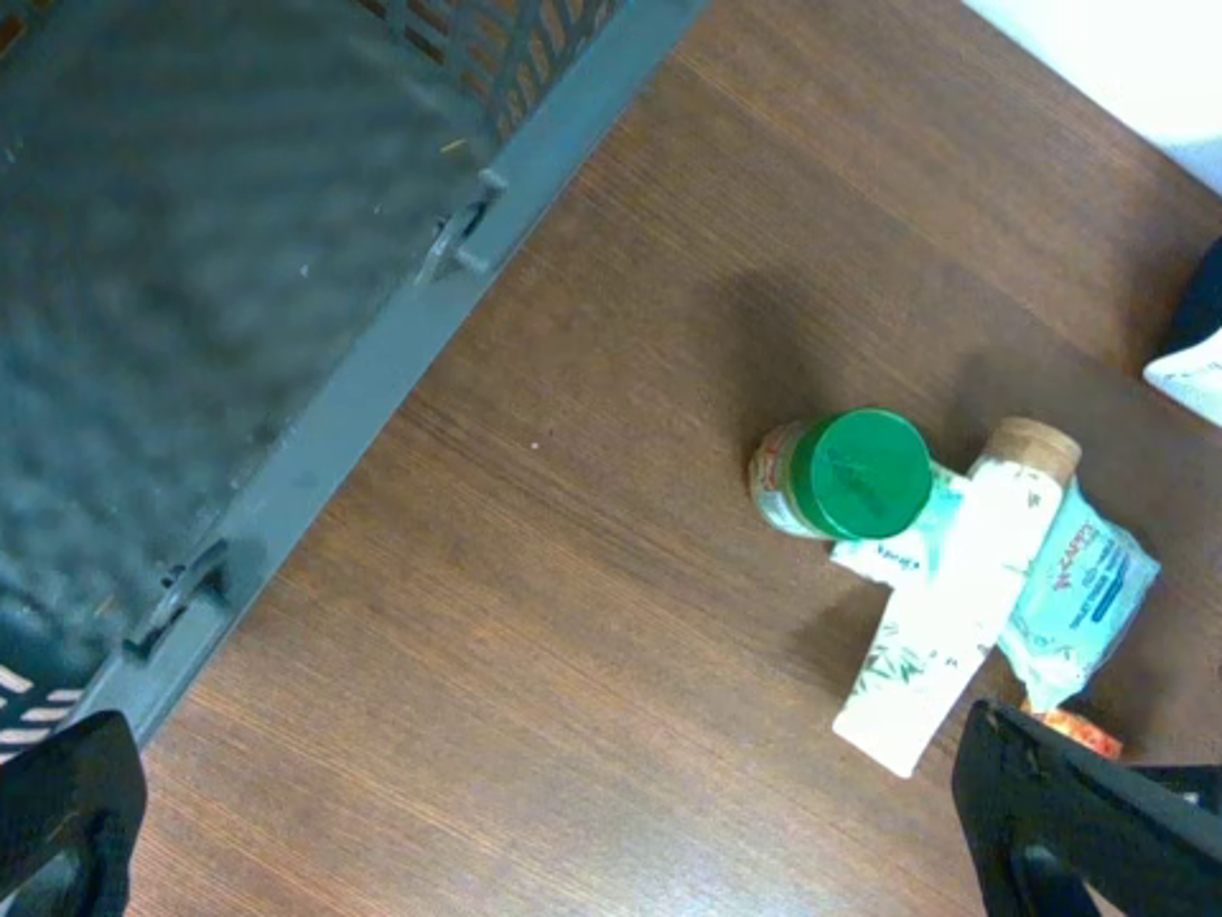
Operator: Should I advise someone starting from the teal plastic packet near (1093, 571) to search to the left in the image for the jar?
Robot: yes
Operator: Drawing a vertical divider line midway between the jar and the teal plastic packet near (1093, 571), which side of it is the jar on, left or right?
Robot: left
